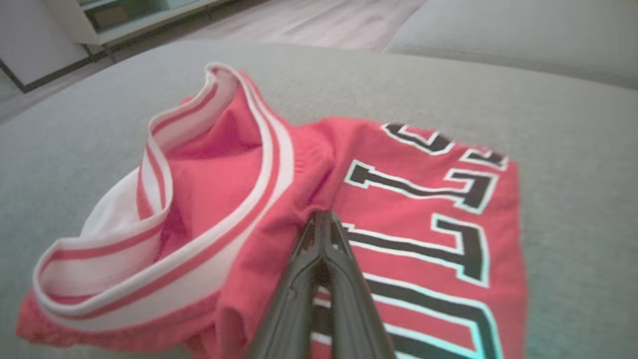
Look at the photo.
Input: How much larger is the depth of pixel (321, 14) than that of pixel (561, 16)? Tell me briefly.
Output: By about 1.59 metres.
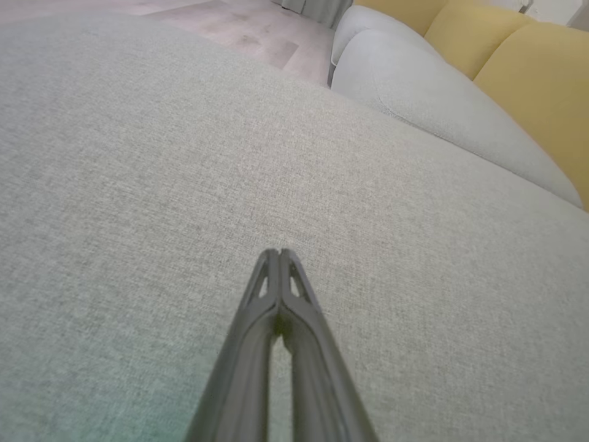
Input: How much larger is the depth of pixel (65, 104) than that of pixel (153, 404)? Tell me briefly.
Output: By about 0.08 metres.
